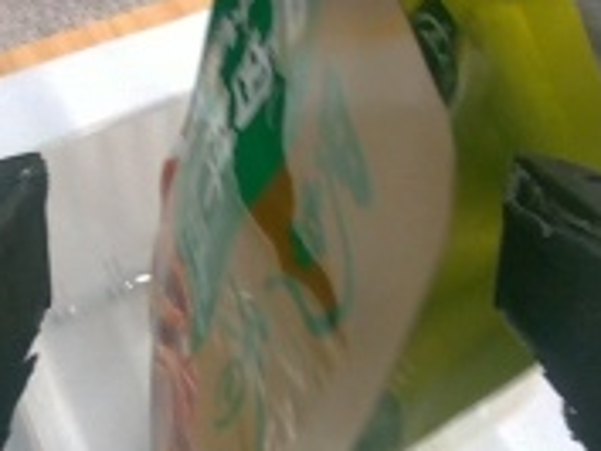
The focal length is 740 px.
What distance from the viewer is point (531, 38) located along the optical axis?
0.457ft

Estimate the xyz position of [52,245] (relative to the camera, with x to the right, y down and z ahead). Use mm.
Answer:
(-98, 8, 283)

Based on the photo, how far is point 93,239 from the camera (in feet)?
0.96

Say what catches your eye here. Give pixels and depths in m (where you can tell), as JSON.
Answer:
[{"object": "food pouch", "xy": [310, 266]}, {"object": "yellow-green spout pouch", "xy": [480, 11], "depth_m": 0.152}]

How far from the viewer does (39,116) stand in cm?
38.2

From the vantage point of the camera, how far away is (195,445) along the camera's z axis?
0.606 ft

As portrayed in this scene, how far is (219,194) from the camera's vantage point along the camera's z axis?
14.8 centimetres

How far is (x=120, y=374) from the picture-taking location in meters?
0.30

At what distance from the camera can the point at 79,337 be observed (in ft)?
1.01

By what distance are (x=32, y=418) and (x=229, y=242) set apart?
0.593 ft

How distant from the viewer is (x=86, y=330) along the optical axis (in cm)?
30.9

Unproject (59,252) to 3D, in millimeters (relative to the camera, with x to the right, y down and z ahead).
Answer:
(-97, 11, 288)

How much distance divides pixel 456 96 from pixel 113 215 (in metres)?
0.17
